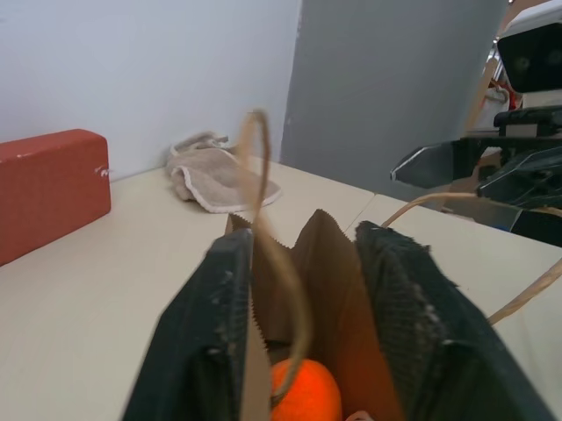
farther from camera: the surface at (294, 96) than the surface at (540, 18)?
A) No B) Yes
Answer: B
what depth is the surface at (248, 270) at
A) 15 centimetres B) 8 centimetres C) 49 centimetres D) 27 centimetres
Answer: B
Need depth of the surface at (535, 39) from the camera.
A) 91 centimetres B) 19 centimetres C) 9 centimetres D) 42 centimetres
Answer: B
